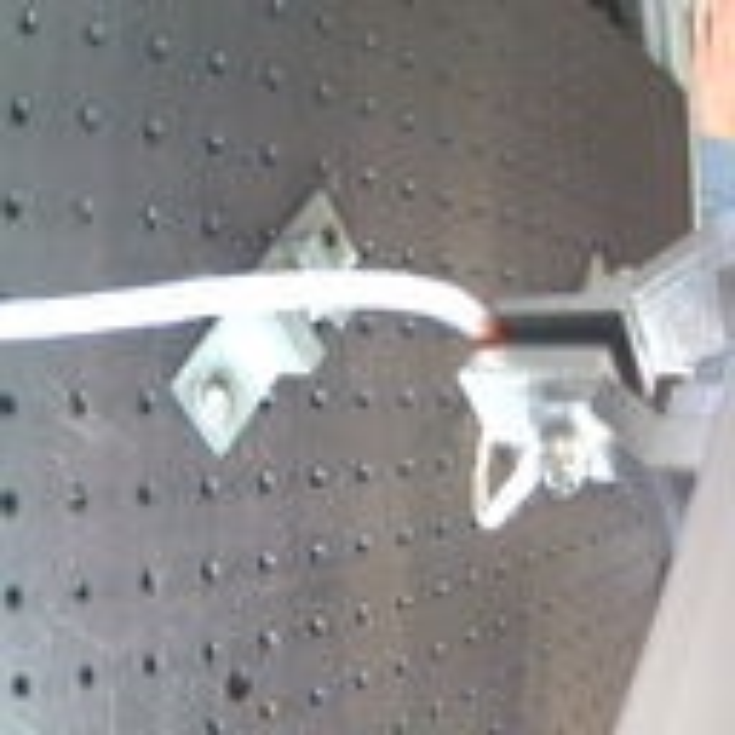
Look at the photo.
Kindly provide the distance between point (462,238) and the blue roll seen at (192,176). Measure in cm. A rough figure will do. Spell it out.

Not visible

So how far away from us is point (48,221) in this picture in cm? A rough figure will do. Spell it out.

Eighteen centimetres

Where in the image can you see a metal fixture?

(255,347)

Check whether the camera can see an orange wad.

No

